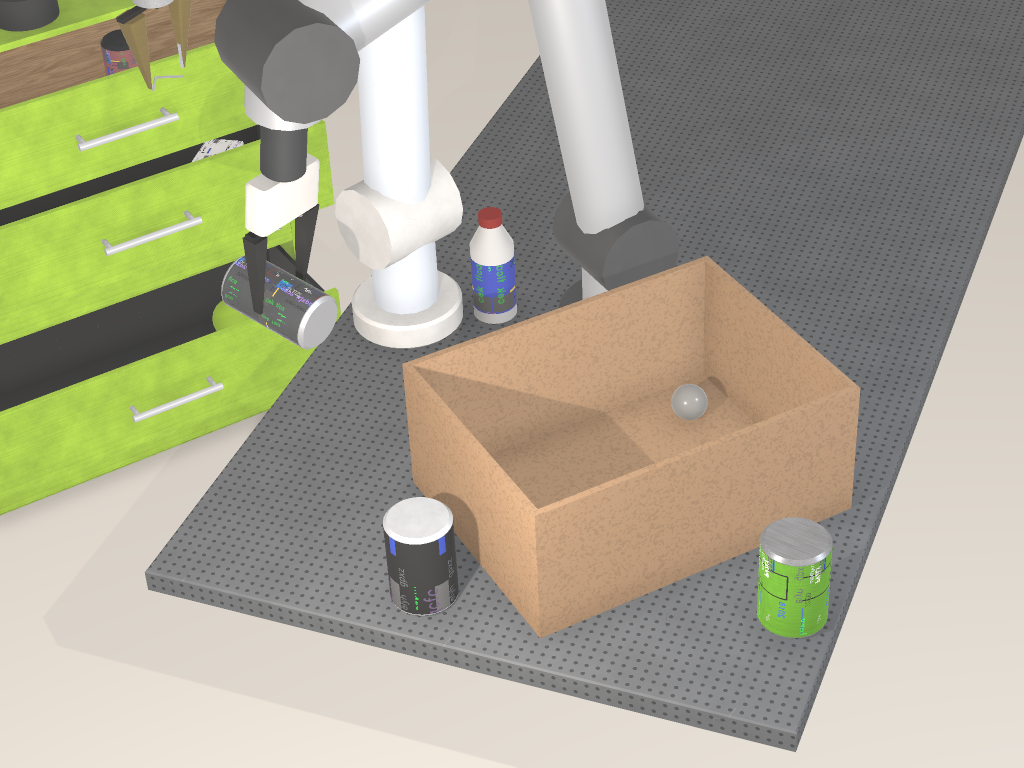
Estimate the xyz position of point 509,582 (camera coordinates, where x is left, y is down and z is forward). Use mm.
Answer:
(3, 212, 2200)

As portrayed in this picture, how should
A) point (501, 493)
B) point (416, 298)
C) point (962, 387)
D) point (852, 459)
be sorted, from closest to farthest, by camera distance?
point (501, 493)
point (852, 459)
point (416, 298)
point (962, 387)

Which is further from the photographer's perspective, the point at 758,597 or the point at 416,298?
the point at 416,298

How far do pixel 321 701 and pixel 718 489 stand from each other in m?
1.088

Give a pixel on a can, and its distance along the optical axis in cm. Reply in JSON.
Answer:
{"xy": [282, 304], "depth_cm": 228.1}

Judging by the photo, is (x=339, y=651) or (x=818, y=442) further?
(x=339, y=651)

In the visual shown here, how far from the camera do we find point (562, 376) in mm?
2401

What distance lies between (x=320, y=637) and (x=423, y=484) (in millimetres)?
901

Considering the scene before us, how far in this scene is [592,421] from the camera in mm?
2453

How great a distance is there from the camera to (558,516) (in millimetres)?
2085

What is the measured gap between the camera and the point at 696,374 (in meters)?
2.511

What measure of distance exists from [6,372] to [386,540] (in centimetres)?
143.8

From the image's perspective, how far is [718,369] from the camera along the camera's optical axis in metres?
2.476

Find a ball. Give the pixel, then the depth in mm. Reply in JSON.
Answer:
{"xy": [689, 401], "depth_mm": 2419}

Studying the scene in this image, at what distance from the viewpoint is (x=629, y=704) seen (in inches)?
83.31

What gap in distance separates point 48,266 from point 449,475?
100.9cm

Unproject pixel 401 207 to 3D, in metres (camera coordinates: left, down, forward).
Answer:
(0.133, -0.213, 2.486)

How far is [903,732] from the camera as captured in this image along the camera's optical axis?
9.783 feet

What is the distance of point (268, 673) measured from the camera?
3.131m
